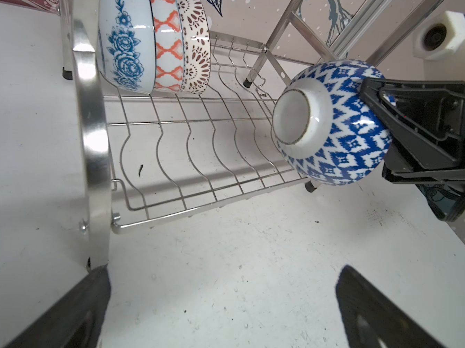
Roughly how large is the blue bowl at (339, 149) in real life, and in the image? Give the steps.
Real size ≈ 10.3 cm
Opposite edges: (323, 63), (338, 185)
Size in the image = √((338 − 323)² + (185 − 63)²) = 123 px
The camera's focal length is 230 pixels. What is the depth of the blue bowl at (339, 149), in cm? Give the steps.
Distance = focal length × real size / size in the image = 230 × 10.3 / 123 = 19.3 cm
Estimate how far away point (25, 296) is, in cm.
17.1
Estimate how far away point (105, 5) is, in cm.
19.2
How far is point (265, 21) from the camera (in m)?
0.59
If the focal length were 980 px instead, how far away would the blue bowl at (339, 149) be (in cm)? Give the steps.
Distance = focal length × real size / size in the image = 980 × 10.3 / 123 = 82.1 cm
